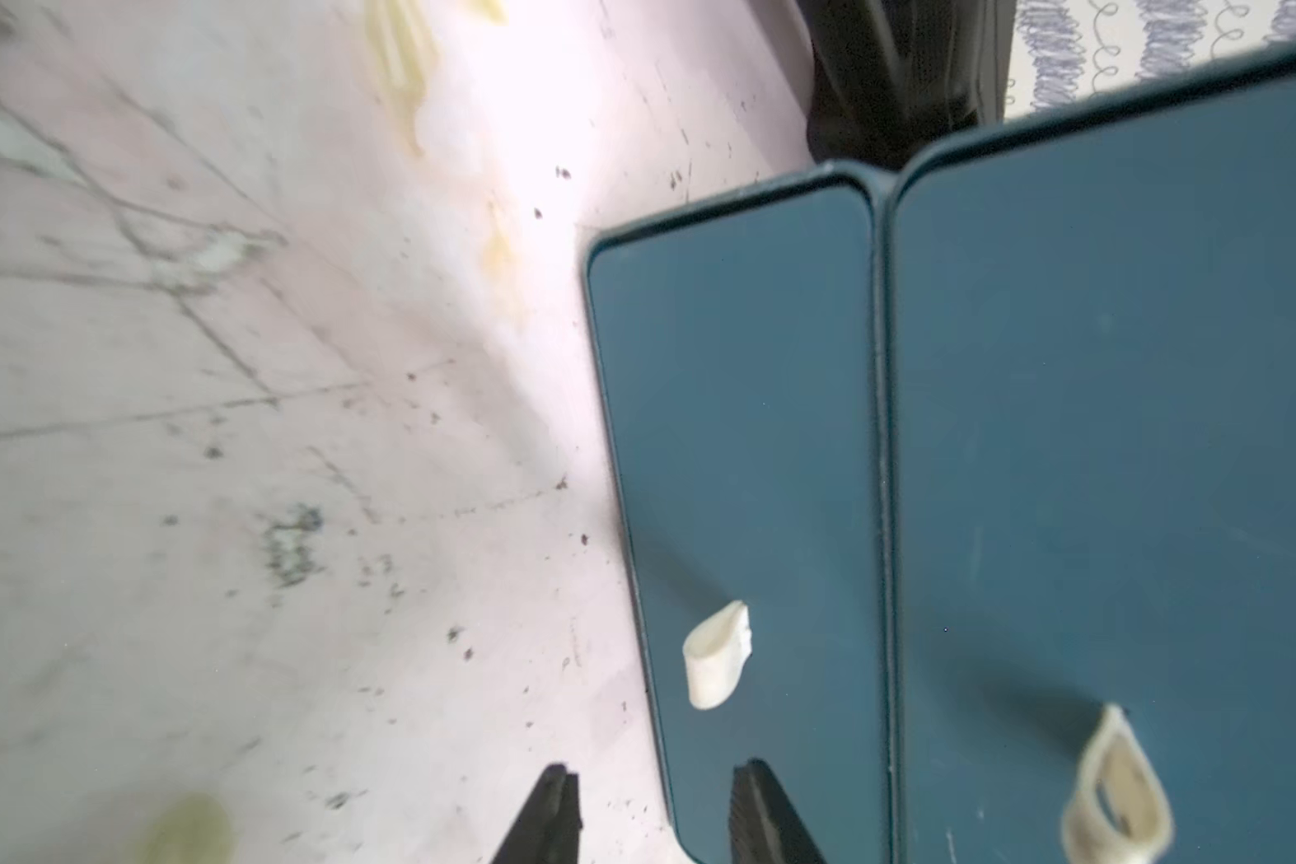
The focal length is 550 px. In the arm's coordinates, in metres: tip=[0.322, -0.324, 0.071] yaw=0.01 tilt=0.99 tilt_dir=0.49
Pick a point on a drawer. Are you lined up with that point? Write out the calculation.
Drawer: pixel (740, 429)
Where the gripper would land, going straight down: (476, 711)
Offset right in the image ≈ 0.035 m
Offset up in the image ≈ 0.060 m
Image right, in the arm's axes = (cos(yaw), sin(yaw)) = (cos(0.01), sin(0.01)) = (1.000, 0.010)
Image up, in the arm's axes = (-sin(yaw), cos(yaw)) = (-0.010, 1.000)
Move = offset right * image right + offset up * image up = 0.035 * (1.000, 0.010) + 0.060 * (-0.010, 1.000) = (0.034, 0.060) m
Goal = tip + move = (0.322, -0.324) + (0.034, 0.060) = (0.356, -0.264) m
Distance to move = sqrt(0.034^2 + 0.060^2) = 0.069 m
Lined up (within 0.02 m)? 0.069 >= 0.02, so no
